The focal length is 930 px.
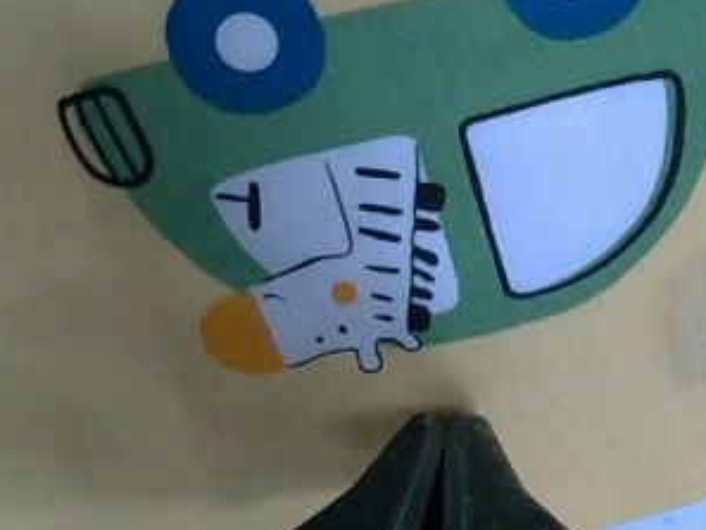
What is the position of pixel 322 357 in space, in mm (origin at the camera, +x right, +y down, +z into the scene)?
(-4, 14, 141)

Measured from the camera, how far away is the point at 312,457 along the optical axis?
149 mm

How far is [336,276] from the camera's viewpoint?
0.136 metres

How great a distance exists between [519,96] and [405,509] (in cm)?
5.8

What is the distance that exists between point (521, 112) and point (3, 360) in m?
0.082

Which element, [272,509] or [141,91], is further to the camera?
[272,509]

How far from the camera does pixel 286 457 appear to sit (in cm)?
14.9

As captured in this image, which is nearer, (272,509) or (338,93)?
(338,93)

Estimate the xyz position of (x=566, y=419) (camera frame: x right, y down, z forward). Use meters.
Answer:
(0.035, 0.025, 0.146)

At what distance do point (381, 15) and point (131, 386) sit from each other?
0.065m

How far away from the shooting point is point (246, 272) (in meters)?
0.135

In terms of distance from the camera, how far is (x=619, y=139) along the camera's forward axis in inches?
5.02

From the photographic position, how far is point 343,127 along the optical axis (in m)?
0.126

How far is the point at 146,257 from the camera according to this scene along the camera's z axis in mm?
134

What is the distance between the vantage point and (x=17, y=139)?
0.127 meters

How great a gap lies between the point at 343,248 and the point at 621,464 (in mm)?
61

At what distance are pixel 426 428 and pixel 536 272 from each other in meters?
0.028

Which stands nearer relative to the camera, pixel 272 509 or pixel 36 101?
pixel 36 101

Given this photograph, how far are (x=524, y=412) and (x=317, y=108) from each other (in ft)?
0.190

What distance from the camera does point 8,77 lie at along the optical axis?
0.405ft

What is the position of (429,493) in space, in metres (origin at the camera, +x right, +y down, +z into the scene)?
(0.009, 0.028, 0.113)
